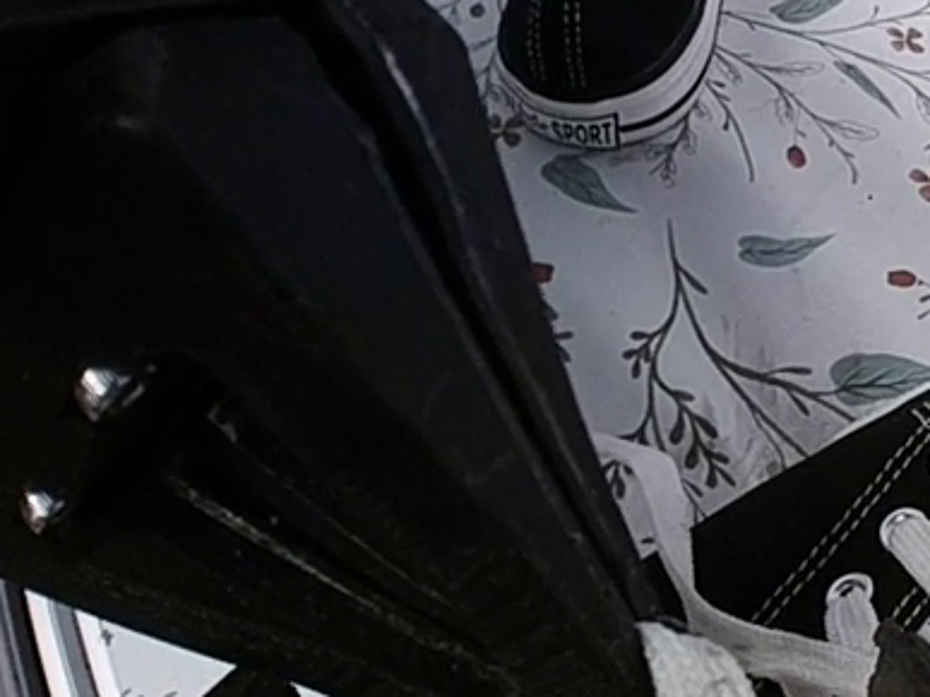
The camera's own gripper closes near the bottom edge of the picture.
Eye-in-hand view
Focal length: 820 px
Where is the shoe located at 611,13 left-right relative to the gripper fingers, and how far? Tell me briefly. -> Probably 0.9 centimetres to the right.
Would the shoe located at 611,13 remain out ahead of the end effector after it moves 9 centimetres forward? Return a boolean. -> True
